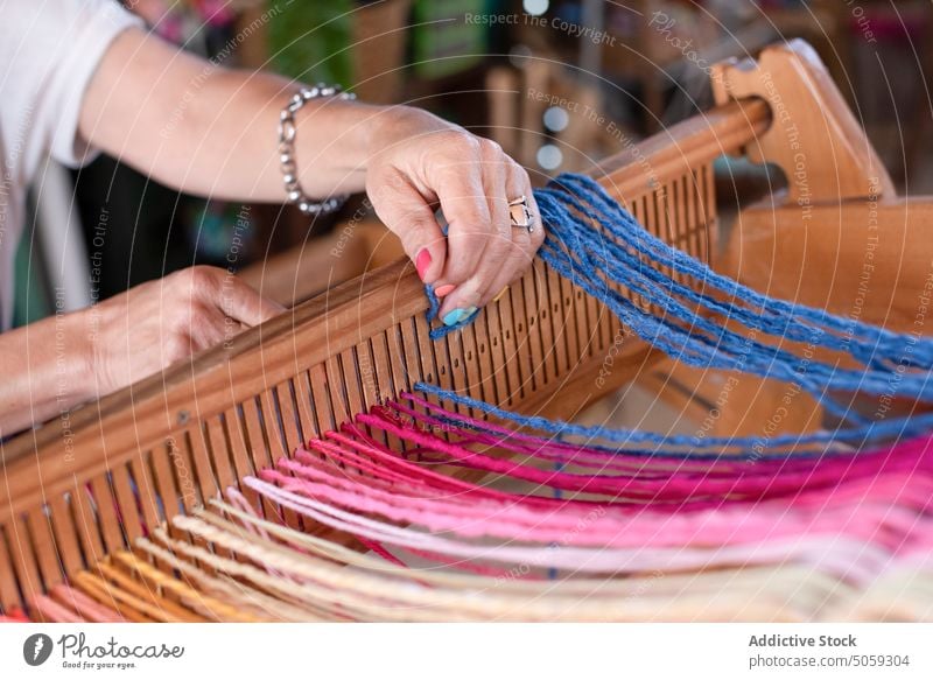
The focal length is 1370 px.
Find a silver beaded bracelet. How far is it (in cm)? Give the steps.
Pixel: (290, 149)
Endpoints: (303, 88), (303, 212)
Apparent size = 212 - 88 = 124 px
Real size ≈ 6.8 cm
Depth = focal length × real size / apparent size = 1370 × 6.8 / 124 = 75.1 cm
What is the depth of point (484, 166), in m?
0.64
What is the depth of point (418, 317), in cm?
63.4
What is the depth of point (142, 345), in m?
0.68
